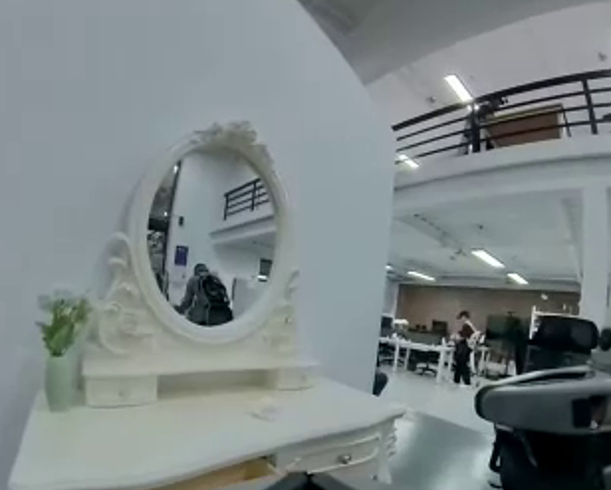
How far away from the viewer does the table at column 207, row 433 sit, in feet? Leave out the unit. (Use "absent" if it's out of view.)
1.8

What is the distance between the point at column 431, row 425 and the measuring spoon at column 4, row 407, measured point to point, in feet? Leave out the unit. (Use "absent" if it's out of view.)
absent

